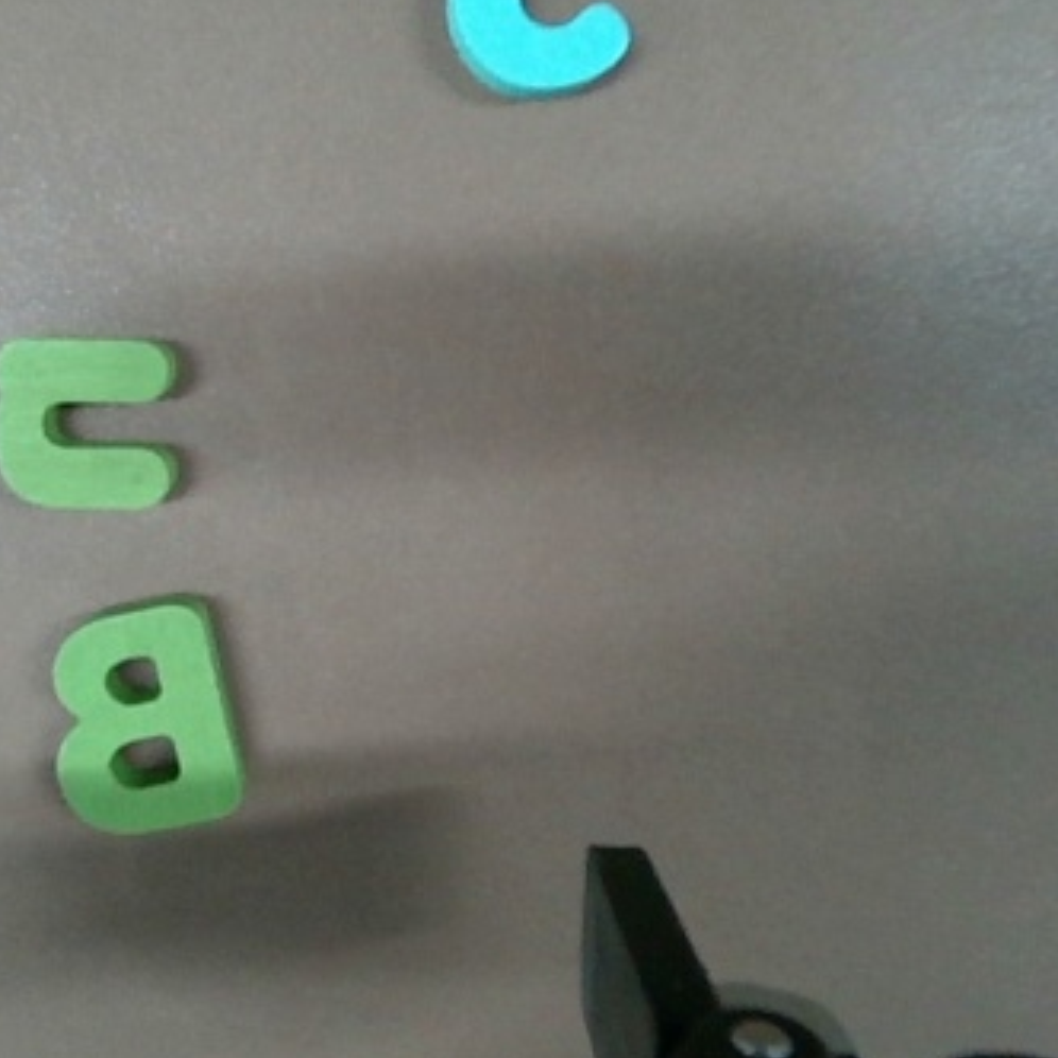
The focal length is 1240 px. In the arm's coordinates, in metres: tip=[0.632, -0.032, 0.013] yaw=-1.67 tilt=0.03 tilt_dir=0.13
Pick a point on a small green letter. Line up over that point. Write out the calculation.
Small green letter: at (151, 756)
Where the gripper would land: (288, 869)
Gap right in the image ≈ -0.019 m
Gap up in the image ≈ 0.017 m
Image right, in the arm's axes = (cos(yaw), sin(yaw)) = (cos(-1.67), sin(-1.67)) = (-0.099, -0.995)
Image up, in the arm's axes = (-sin(yaw), cos(yaw)) = (0.995, -0.099)
Move = gap right × image right + gap up × image up = -0.019 × (-0.099, -0.995) + 0.017 × (0.995, -0.099) = (0.019, 0.017) m
New position = tip + move = (0.632, -0.032) + (0.019, 0.017) = (0.651, -0.015) m
Length of the move = √(0.019² + 0.017²) = 0.025 m
Lined up to begin with (within 0.02 m)? 0.025 ≥ 0.02, so no
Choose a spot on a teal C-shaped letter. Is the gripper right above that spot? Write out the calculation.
Teal C-shaped letter: at (527, 58)
Where the gripper would land: (288, 869)
Gap right in the image ≈ 0.035 m
Gap up in the image ≈ 0.113 m
Image right, in the arm's axes = (cos(yaw), sin(yaw)) = (cos(-1.67), sin(-1.67)) = (-0.099, -0.995)
Image up, in the arm's axes = (-sin(yaw), cos(yaw)) = (0.995, -0.099)
Move = gap right × image right + gap up × image up = 0.035 × (-0.099, -0.995) + 0.113 × (0.995, -0.099) = (0.109, -0.046) m
New position = tip + move = (0.632, -0.032) + (0.109, -0.046) = (0.741, -0.078) m
Length of the move = √(0.109² + (-0.046)²) = 0.118 m
Lined up (within 0.02 m)? 0.118 ≥ 0.02, so no
